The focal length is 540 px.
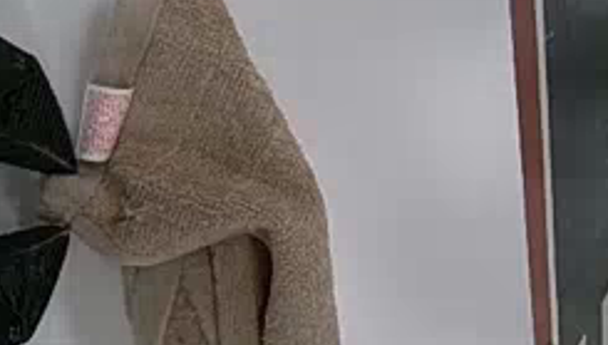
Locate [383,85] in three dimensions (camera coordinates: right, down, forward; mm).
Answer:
(49, -54, 348)

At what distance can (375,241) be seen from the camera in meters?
0.35

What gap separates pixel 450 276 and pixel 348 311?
0.433 ft

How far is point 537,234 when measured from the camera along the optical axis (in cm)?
296.4

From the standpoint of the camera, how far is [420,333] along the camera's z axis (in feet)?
1.33

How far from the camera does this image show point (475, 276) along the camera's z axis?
46.9 centimetres

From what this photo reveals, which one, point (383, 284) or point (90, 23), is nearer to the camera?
point (90, 23)

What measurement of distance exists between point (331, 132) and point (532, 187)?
278.6 centimetres

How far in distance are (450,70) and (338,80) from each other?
0.13m

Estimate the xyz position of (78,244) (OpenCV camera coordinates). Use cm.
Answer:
(-8.8, 2.8, 20.1)

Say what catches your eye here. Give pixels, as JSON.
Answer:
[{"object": "white tag", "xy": [105, 122]}]

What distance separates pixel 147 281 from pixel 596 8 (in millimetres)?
3840

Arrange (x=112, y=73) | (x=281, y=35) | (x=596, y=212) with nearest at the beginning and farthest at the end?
(x=112, y=73) < (x=281, y=35) < (x=596, y=212)

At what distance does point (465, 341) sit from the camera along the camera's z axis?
0.47m

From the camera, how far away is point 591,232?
373.6cm

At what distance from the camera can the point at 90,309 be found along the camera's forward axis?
0.21 meters

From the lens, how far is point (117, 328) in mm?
217

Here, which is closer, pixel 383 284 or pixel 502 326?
pixel 383 284
